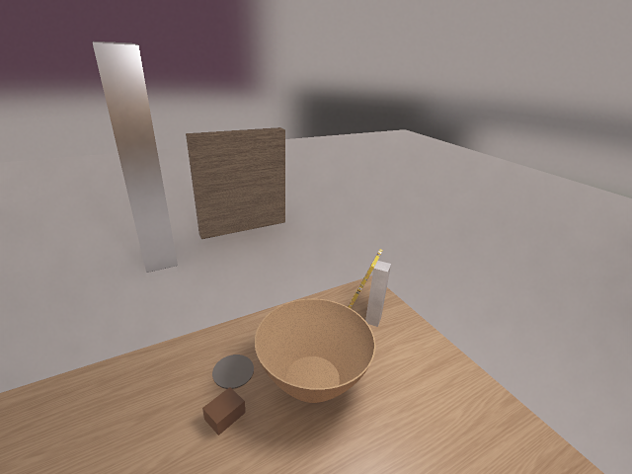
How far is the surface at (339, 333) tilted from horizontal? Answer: 62 degrees
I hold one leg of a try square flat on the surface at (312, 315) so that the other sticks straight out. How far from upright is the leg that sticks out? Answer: 67 degrees
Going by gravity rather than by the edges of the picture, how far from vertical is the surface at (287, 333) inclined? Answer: 28 degrees
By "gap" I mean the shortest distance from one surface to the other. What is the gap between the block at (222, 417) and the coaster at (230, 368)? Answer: 23 millimetres
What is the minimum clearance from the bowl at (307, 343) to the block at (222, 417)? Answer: 68 millimetres
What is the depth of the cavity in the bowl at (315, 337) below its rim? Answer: 124 millimetres
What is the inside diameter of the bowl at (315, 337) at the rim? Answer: 245 millimetres
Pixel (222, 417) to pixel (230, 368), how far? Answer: 144 millimetres
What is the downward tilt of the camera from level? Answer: 29 degrees
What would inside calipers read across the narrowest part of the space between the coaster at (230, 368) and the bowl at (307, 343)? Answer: 64 millimetres
